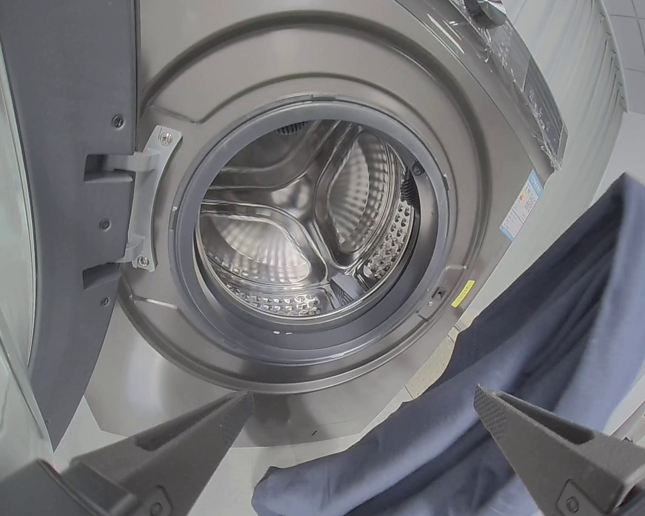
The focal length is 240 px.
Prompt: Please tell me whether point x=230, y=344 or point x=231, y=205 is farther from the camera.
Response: Point x=231, y=205

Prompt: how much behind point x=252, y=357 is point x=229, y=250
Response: About 21 cm

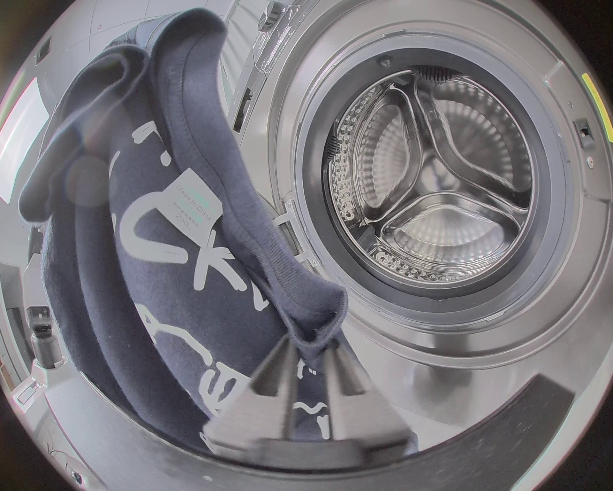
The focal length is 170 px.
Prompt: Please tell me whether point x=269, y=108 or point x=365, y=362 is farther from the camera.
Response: Point x=365, y=362

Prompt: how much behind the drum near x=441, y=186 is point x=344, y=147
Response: About 13 cm

